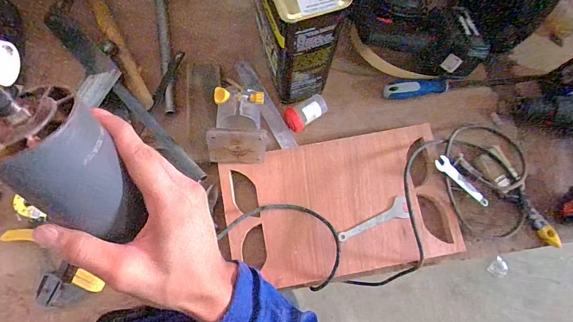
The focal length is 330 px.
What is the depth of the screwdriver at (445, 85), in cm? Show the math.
Edges: (383, 95), (545, 75)
Real size parallel to the image plane: about 30.1 cm
Size in the image = sqrt((545 - 383)^2 + (95 - 75)^2) = 163 px
Depth = focal length * real size / size in the image = 330 * 30.1 / 163 = 60.9 cm
